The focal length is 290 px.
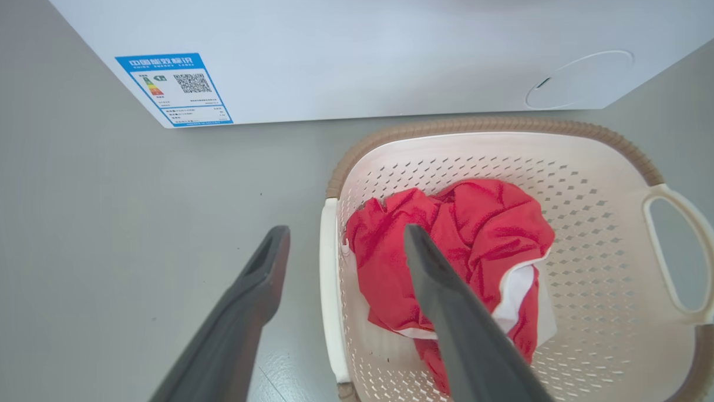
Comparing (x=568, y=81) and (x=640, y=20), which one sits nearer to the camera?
(x=640, y=20)

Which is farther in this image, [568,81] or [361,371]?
[568,81]

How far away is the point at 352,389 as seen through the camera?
0.179 metres

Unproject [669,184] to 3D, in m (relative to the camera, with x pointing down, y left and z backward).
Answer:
(-0.024, -0.464, -0.407)

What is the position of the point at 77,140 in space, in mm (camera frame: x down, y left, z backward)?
(-75, 351, -334)

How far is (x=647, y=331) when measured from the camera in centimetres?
24.4

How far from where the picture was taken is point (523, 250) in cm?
26.6

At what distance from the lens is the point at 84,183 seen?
0.325m

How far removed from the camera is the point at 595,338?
0.279 m

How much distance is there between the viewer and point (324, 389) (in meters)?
0.305

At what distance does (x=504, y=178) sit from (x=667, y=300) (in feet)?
0.550

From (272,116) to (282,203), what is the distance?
0.105 metres

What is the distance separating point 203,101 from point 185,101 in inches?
0.68

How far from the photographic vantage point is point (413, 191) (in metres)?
0.316

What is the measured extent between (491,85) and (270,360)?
1.248ft

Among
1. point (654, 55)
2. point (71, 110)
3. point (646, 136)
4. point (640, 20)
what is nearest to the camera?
point (640, 20)

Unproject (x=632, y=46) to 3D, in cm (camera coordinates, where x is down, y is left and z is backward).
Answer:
(-14.6, -26.1, -25.4)

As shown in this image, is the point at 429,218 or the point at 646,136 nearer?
the point at 429,218

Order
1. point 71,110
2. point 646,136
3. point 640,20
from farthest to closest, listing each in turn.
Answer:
1. point 646,136
2. point 71,110
3. point 640,20

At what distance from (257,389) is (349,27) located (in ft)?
1.169

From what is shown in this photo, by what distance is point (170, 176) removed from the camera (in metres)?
0.337

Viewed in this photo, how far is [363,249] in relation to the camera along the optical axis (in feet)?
1.047

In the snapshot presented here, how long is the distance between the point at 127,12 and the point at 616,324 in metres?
0.479
